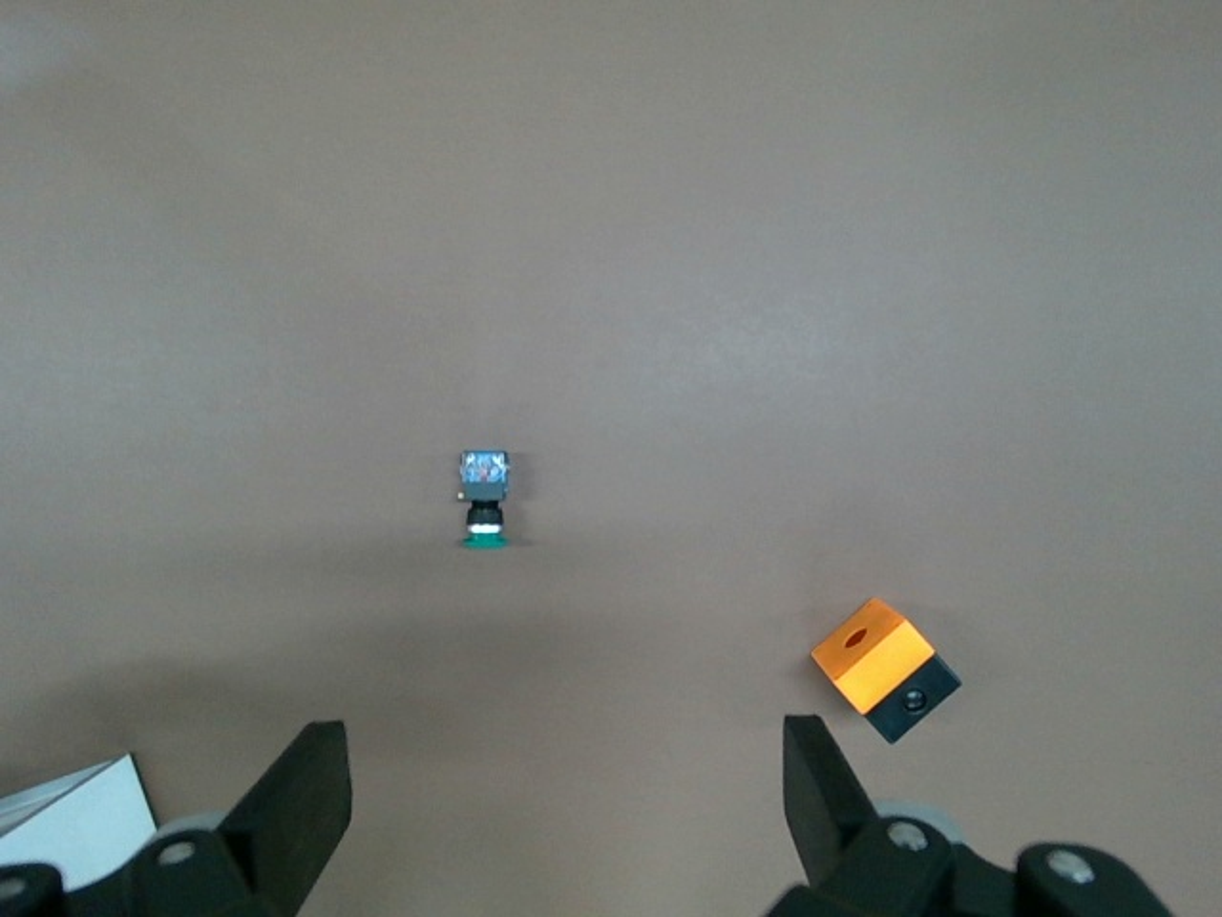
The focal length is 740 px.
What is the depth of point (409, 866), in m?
0.64
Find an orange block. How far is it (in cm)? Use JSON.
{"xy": [875, 648], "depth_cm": 54.6}
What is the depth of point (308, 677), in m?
0.63
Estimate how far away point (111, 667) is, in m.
0.63
